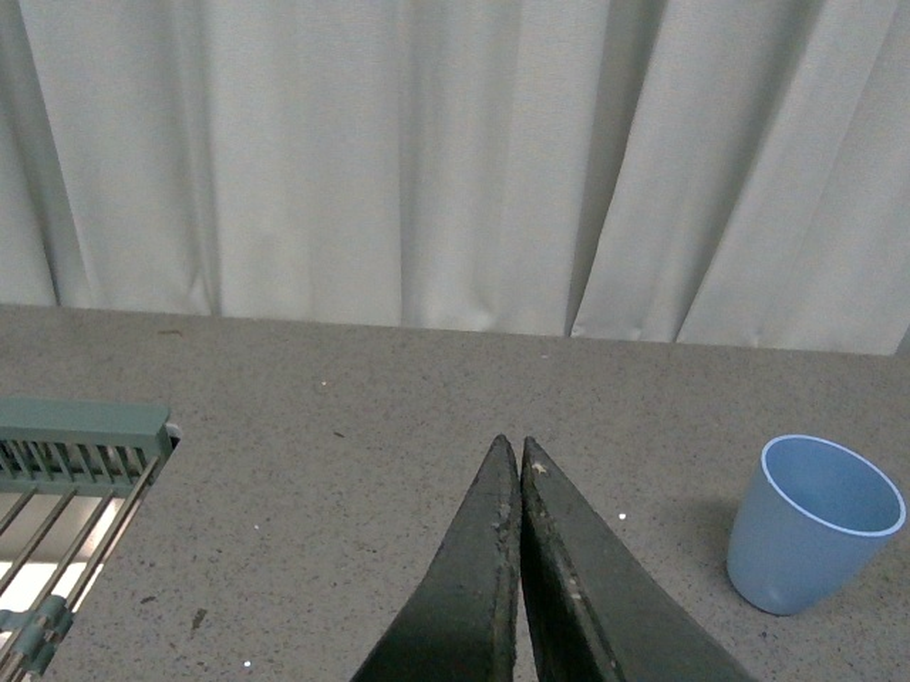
How long is it, the blue cup?
118 mm

Out of the grey-green slatted rack and the blue cup, which is closer in?
the blue cup

Could you work out the distance between the grey-green slatted rack at x=67, y=451 and the blue cup at x=811, y=529?
557 mm

